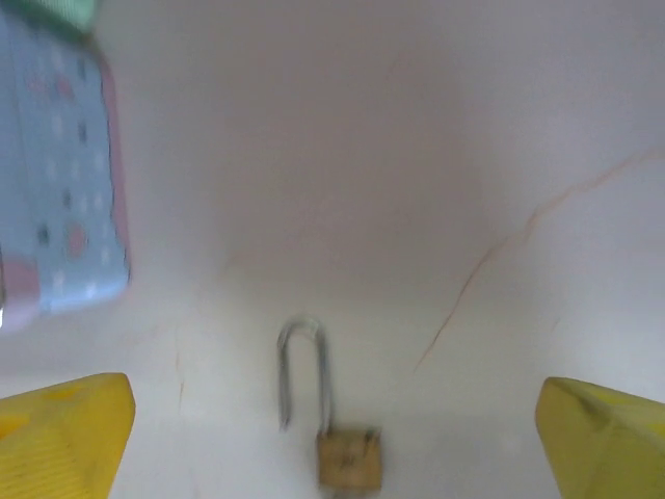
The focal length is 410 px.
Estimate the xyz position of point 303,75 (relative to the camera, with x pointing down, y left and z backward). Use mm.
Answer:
(-83, 12, -194)

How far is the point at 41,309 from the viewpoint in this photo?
0.523 feet

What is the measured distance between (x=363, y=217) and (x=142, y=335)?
0.435 ft

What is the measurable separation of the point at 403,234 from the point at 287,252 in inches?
2.24

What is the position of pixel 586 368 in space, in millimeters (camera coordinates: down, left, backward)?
(54, -115, -180)

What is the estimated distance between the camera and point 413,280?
0.626ft

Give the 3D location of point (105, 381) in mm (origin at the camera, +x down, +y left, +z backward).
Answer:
(28, 47, -85)

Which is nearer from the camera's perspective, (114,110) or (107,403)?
(107,403)

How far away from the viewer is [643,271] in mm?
174

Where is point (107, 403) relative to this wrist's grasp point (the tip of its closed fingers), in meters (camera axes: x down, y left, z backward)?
(-0.001, 0.049, 0.008)

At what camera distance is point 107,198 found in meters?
0.201

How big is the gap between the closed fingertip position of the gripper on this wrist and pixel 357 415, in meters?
0.116

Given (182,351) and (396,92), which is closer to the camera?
(396,92)

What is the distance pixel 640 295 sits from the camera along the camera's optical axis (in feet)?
0.573

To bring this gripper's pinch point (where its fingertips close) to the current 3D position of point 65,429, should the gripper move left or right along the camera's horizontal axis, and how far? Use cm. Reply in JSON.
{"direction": "left", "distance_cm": 4.9}

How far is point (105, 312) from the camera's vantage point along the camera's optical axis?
21.9 cm

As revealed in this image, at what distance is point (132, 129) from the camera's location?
0.692 feet

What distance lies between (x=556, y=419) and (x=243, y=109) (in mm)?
180

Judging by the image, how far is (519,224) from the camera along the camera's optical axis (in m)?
0.182

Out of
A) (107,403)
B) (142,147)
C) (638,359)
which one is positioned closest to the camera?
(107,403)

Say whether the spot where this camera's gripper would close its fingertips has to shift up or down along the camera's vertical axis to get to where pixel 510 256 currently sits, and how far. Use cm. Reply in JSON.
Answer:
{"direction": "up", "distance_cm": 3.0}

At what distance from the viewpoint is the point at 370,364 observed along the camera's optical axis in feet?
0.644

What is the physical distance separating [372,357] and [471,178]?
0.313 feet

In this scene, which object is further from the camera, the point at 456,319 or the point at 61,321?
the point at 61,321

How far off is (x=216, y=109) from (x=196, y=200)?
1.82 inches

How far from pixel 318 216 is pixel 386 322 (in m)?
0.060

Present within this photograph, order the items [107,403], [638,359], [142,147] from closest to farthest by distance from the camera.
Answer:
[107,403] → [638,359] → [142,147]
